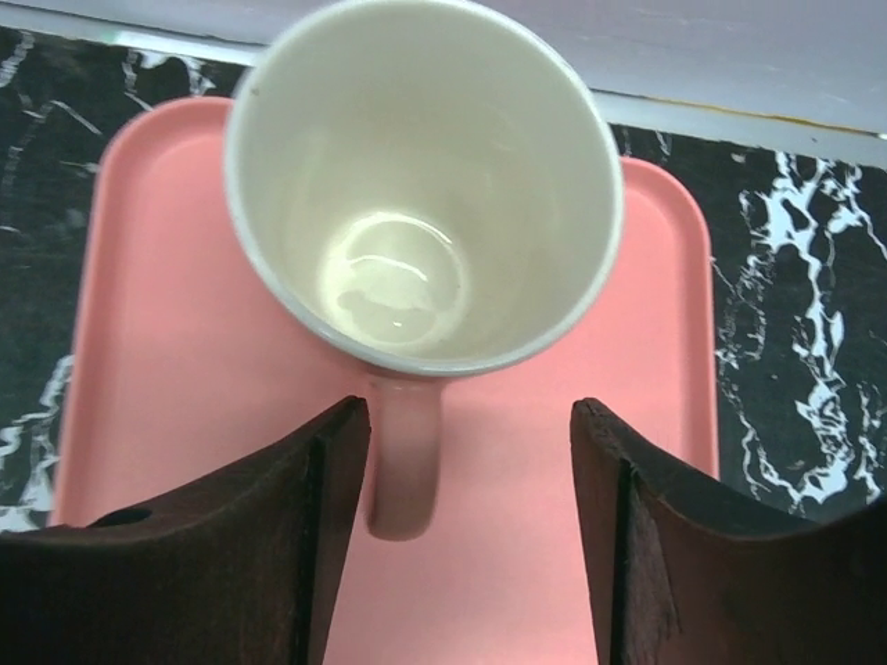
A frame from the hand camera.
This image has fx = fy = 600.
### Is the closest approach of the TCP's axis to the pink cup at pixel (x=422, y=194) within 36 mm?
Yes

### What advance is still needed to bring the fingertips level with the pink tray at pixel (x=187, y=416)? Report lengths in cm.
2.5 cm

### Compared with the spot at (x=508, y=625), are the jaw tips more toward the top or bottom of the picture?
Top

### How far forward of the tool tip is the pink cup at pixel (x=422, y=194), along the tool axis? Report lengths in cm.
6.6 cm

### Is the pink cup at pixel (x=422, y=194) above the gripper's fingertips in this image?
Yes

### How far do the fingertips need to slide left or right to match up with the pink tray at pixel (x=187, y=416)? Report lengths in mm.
93 mm left

